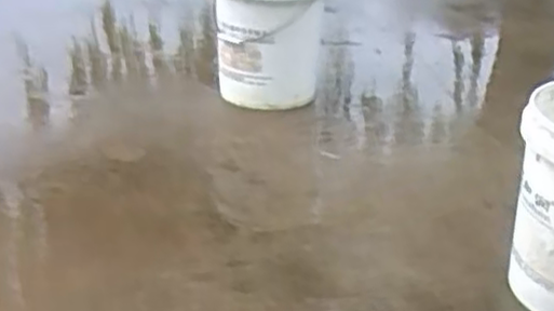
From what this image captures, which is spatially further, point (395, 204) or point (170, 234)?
point (395, 204)

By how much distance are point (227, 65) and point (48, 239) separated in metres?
0.694

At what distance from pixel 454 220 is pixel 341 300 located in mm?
403

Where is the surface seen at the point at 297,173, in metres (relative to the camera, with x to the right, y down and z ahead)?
(0.048, 0.041, 1.878)

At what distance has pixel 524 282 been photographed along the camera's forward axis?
1.396 meters

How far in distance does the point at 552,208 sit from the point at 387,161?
0.680 m

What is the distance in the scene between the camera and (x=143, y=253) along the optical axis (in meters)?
1.531

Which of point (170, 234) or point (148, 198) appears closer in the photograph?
point (170, 234)

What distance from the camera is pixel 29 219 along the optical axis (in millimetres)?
1692

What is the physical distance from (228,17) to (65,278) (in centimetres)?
85.1

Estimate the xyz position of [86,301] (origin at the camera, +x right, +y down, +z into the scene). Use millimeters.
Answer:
(-338, 262, 1496)

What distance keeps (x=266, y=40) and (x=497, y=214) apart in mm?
763

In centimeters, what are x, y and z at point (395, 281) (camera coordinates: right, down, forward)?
(21.9, 23.2, 148.3)

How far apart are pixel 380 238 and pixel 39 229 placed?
2.260 ft

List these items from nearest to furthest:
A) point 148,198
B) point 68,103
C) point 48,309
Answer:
point 48,309, point 148,198, point 68,103

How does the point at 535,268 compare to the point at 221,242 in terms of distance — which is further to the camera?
the point at 221,242

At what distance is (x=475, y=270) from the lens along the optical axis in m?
1.501

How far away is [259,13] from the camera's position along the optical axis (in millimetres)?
2083

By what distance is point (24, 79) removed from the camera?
223.6cm

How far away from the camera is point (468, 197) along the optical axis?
1757 mm

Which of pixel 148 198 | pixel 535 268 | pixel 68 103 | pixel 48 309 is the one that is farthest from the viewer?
pixel 68 103

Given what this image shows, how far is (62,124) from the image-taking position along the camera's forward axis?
2.073 meters

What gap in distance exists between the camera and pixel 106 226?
1623 mm
